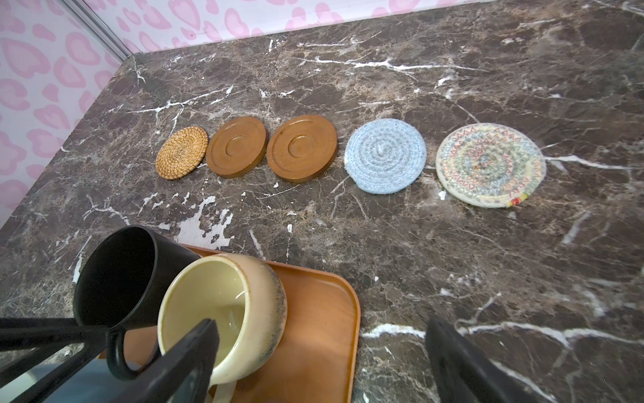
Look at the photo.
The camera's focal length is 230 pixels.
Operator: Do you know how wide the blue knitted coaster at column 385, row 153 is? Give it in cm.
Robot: 10.4 centimetres.
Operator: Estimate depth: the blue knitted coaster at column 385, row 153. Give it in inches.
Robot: 11.7 inches.
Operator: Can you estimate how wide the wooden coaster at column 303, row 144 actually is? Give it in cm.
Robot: 10.7 centimetres.
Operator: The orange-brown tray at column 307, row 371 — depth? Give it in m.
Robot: 0.223 metres.
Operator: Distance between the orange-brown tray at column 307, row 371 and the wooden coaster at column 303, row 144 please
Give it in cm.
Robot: 26.3 centimetres.
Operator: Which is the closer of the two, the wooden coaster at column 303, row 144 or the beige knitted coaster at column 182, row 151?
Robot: The wooden coaster.
